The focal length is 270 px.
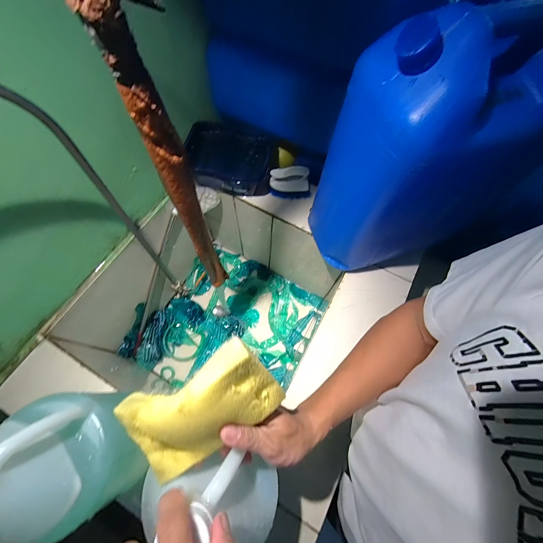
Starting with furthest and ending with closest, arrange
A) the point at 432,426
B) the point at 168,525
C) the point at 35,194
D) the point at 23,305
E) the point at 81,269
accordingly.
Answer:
the point at 81,269, the point at 23,305, the point at 35,194, the point at 432,426, the point at 168,525

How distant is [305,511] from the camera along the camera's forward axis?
43.2cm

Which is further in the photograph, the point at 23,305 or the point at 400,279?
the point at 400,279

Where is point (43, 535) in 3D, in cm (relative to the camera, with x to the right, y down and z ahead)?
(-22.6, 26.3, 26.6)

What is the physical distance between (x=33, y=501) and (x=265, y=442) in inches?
8.59

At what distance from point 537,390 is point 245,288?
0.810 meters

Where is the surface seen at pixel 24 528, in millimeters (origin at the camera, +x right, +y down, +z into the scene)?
(-226, 235, 245)

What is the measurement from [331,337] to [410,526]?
1.110 ft

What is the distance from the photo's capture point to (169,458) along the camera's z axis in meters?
0.248

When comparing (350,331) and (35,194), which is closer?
(35,194)

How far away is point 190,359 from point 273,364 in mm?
270

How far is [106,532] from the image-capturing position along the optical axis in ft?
1.577

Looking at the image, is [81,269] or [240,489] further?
[81,269]

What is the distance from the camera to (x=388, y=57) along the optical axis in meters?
0.267

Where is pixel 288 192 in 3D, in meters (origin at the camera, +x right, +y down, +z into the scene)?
(0.043, -0.200, 0.677)

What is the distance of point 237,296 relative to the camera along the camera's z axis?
0.938 meters

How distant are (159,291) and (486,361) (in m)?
0.849

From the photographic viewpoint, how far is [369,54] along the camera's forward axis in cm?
29.1

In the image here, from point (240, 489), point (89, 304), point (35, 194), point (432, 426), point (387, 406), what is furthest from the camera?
point (89, 304)

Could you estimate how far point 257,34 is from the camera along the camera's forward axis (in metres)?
0.506

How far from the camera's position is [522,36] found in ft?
0.934

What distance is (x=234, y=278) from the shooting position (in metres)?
0.980
